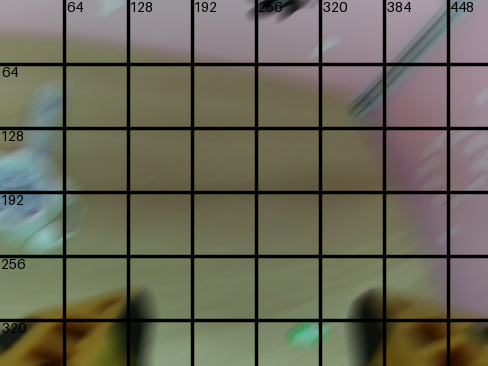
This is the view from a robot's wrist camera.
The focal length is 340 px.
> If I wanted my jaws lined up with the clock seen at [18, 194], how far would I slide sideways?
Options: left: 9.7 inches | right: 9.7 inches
left: 9.7 inches
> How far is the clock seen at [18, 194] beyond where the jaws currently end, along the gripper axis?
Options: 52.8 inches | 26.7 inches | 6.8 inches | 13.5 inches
6.8 inches
